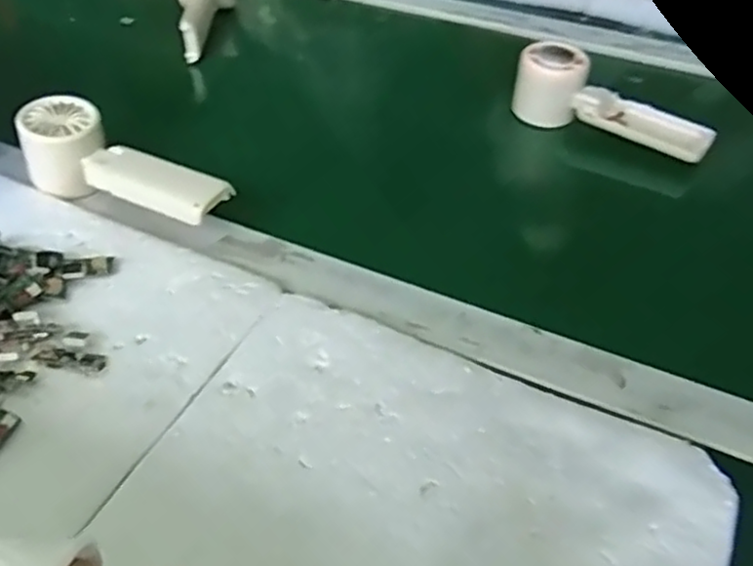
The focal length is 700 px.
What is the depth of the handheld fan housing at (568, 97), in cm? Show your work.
Edges: (514, 84), (716, 132)
Actual span ≈ 17.3 cm
Apparent span = √((716 − 514)² + (132 − 84)²) = 208 px
Distance = focal length × actual span / apparent span = 700 × 17.3 / 208 = 58.2 cm
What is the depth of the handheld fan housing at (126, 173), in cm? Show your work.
Edges: (15, 114), (200, 223)
Actual span ≈ 15.2 cm
Apparent span = √((200 − 15)² + (223 − 114)²) = 215 px
Distance = focal length × actual span / apparent span = 700 × 15.2 / 215 = 49.5 cm
